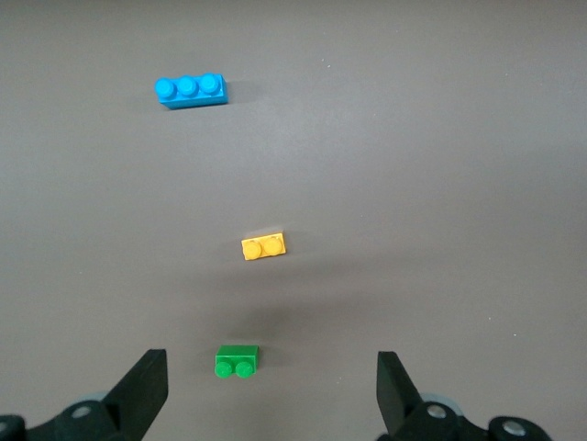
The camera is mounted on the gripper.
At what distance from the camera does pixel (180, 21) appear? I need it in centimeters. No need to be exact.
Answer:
Approximately 53 cm.
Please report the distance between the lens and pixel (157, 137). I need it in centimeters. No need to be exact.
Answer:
Approximately 55 cm.
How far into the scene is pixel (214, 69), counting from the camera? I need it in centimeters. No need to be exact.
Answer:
Approximately 54 cm.
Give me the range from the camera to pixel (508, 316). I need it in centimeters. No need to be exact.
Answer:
Approximately 59 cm.
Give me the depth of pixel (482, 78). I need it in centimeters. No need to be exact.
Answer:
Approximately 54 cm.
